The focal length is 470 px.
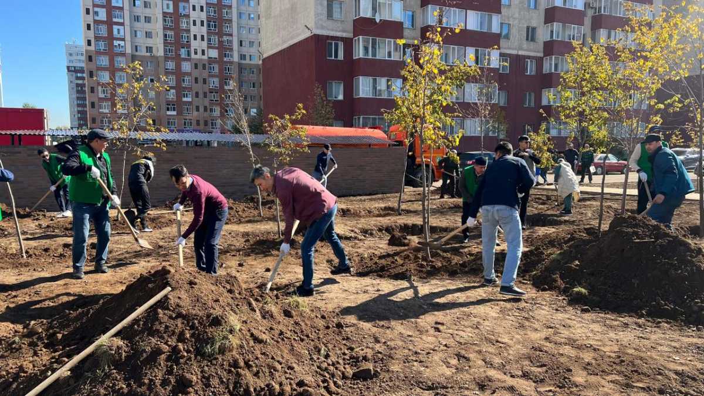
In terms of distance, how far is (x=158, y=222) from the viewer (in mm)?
9680

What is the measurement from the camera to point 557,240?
712 centimetres

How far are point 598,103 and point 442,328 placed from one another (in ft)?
23.8

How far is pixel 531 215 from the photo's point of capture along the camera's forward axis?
1064 cm

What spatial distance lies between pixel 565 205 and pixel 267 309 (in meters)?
8.70

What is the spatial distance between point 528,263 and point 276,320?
3870 millimetres

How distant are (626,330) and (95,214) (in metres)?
5.91

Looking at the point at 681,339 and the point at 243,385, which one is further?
the point at 681,339

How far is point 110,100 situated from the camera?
6925cm

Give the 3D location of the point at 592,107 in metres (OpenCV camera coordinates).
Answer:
(4.94, -1.85, 9.55)

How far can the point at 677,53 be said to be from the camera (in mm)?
8016

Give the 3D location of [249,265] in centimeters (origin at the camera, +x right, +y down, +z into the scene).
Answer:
(-149, 98, 675)

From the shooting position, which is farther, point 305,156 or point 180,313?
point 305,156

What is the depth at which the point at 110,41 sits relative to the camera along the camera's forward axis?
227 ft

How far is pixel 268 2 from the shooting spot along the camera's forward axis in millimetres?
37188

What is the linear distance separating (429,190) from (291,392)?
5.01 metres

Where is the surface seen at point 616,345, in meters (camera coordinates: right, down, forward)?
(2.17, 1.21, 3.82)

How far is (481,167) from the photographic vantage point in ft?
22.3

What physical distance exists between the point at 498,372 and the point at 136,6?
80.4 m

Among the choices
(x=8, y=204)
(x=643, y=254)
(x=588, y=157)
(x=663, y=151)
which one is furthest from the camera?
(x=588, y=157)

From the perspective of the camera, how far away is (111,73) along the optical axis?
2721 inches

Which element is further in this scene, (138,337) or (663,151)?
(663,151)

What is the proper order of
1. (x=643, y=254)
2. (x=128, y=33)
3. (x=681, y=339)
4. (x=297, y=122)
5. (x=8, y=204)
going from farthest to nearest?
(x=128, y=33) > (x=297, y=122) > (x=8, y=204) > (x=643, y=254) > (x=681, y=339)
